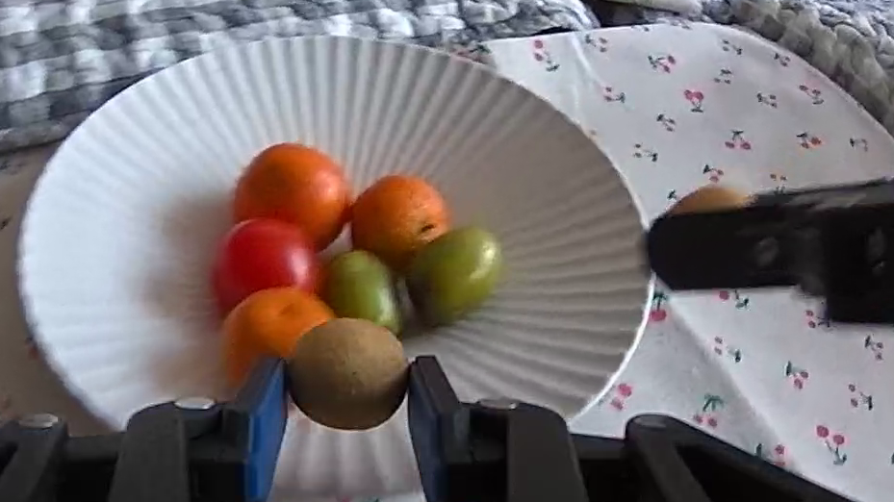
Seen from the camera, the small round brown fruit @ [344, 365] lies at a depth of 13.9 cm.
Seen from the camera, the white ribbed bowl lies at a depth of 25.3 cm.
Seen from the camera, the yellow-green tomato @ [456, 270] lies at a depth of 23.2 cm.
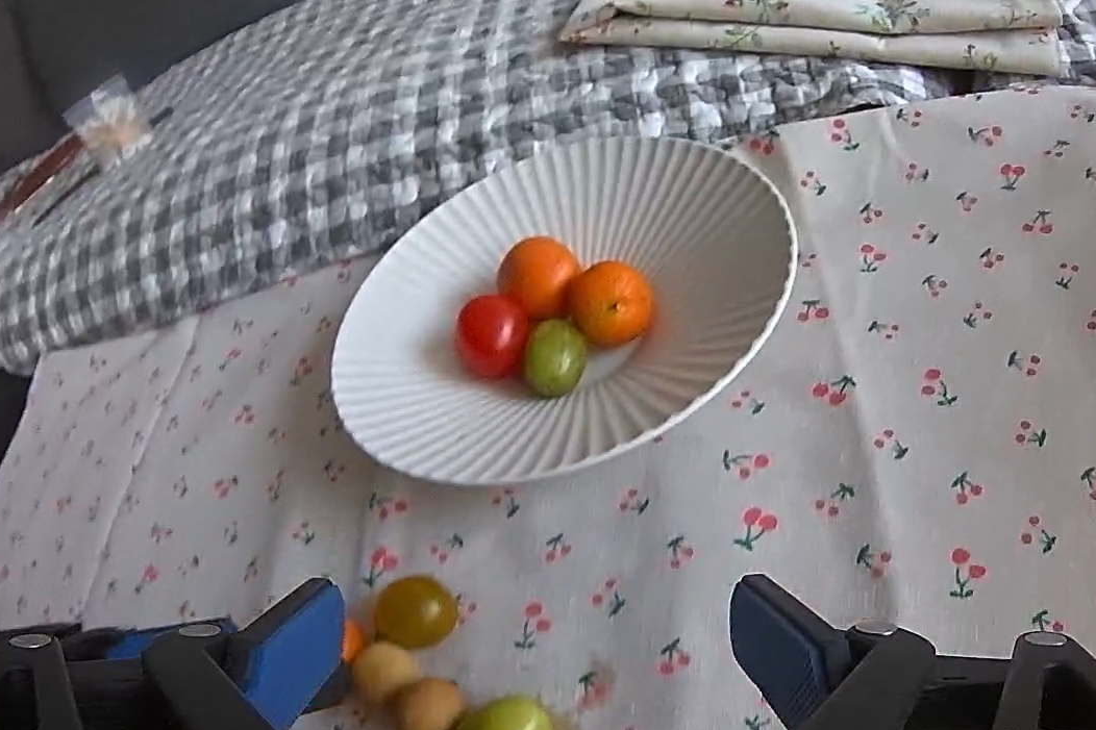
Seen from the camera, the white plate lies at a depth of 35.9 cm.
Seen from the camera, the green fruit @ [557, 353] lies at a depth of 32.9 cm.
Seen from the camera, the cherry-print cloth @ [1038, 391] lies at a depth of 25.3 cm.
